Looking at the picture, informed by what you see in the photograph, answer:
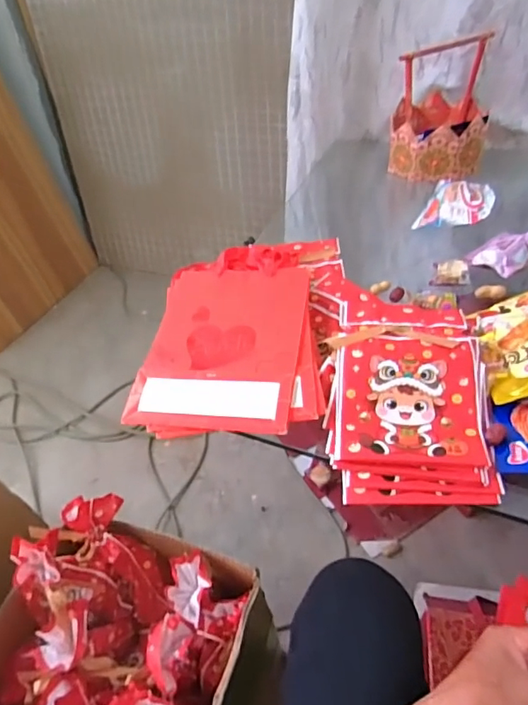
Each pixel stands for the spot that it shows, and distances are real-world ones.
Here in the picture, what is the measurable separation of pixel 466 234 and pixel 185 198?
76.7cm

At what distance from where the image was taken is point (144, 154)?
4.478ft

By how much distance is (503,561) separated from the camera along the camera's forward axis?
0.882 m

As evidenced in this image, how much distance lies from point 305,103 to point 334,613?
0.903 meters

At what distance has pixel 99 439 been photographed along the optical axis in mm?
1175

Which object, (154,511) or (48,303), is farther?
(48,303)

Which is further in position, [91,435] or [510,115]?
[91,435]

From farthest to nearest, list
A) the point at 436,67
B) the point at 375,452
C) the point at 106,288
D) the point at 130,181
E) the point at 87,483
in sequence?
the point at 106,288 > the point at 130,181 > the point at 87,483 > the point at 436,67 > the point at 375,452

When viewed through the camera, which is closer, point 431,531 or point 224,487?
point 431,531

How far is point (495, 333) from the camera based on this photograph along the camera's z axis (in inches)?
23.55

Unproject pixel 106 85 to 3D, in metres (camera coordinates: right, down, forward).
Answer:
(-0.411, -0.694, 1.289)

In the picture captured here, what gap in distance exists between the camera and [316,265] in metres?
0.768

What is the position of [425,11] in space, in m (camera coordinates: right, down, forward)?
(0.290, -0.613, 0.890)

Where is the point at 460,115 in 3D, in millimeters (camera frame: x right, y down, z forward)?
(372, -448, 936)

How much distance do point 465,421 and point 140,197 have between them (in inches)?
47.37

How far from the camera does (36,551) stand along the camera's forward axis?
574 mm

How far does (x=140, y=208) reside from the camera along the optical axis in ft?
4.820

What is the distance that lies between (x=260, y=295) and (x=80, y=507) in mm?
358

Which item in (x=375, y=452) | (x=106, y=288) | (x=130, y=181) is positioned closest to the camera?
(x=375, y=452)

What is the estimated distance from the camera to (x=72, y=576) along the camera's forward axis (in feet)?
1.966

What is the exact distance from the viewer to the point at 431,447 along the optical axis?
0.501 m

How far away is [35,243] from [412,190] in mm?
1072

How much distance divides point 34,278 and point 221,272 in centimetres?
99.1
